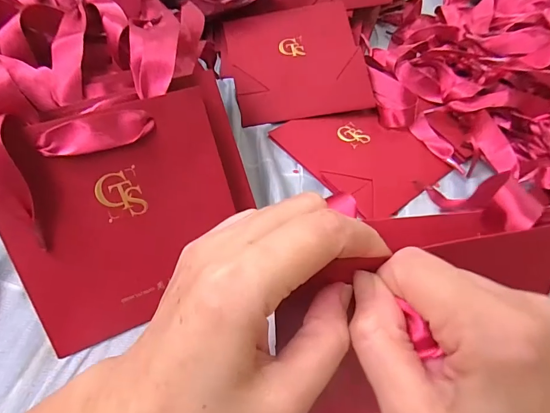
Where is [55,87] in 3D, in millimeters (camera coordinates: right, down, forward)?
(-146, -79, 240)

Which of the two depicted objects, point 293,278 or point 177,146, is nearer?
point 293,278

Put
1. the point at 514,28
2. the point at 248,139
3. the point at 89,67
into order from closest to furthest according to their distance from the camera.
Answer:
1. the point at 89,67
2. the point at 248,139
3. the point at 514,28

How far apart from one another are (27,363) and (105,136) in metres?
0.152

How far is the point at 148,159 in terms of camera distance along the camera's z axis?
232mm

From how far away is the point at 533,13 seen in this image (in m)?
0.398

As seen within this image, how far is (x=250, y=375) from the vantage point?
118 mm

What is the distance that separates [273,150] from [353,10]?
22.0cm

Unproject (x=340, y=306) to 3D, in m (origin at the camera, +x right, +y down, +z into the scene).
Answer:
(0.026, 0.039, 0.144)

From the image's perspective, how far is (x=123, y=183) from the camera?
22.6 cm

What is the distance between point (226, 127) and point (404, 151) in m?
0.189

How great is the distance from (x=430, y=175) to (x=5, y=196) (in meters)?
0.329

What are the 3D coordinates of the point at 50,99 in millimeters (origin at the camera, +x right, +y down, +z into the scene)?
(-146, -69, 233)

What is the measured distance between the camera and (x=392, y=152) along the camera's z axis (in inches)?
14.42

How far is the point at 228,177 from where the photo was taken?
0.851ft

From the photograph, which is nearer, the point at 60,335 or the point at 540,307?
the point at 540,307

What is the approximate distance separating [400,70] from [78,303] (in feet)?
1.258

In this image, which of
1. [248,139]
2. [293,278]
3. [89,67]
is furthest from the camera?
[248,139]

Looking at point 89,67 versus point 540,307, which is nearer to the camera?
point 540,307

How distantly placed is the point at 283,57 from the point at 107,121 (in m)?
0.249

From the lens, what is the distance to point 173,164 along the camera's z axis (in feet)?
0.783

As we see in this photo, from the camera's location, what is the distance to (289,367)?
12.6 centimetres

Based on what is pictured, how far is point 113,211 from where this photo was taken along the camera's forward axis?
226mm
